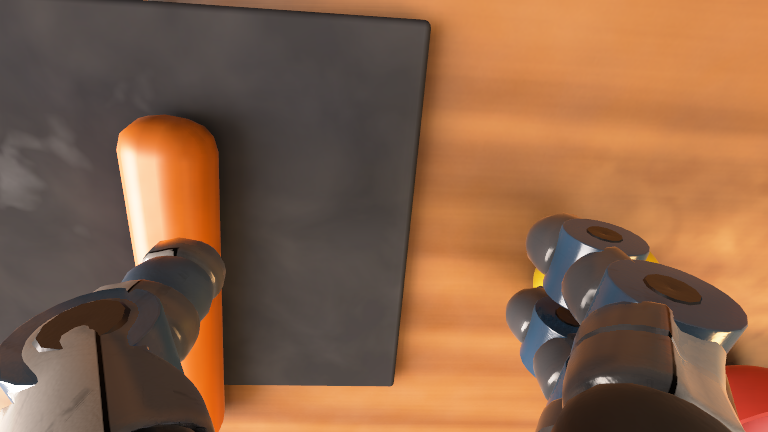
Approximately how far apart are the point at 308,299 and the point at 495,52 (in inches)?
6.21

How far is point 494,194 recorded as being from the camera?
0.549 ft

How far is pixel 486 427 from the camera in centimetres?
25.8

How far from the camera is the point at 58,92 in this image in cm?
13.2

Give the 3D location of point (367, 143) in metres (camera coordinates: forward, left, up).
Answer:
(0.145, 0.008, 0.033)

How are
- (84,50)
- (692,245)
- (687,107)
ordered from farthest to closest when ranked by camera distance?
1. (692,245)
2. (687,107)
3. (84,50)

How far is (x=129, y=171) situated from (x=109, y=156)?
0.04 metres

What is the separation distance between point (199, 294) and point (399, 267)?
105 millimetres

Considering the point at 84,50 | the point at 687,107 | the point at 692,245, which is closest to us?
the point at 84,50

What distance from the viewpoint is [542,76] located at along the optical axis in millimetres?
142

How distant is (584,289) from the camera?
78mm

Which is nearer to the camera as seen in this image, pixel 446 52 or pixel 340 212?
pixel 446 52

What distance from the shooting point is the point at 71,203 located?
154 millimetres

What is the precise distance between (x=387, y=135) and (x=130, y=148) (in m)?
0.10

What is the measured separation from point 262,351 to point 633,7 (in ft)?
0.85

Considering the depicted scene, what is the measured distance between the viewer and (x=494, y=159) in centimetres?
15.9

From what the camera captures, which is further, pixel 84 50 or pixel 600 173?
pixel 600 173

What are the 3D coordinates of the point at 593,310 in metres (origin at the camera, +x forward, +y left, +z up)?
(0.074, -0.049, -0.022)

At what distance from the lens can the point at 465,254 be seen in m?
0.18

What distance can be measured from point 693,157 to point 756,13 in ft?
0.20

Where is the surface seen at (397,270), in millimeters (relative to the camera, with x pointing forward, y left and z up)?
(177, -8, -30)

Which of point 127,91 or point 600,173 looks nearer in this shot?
point 127,91

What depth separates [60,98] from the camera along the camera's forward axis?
0.13 m
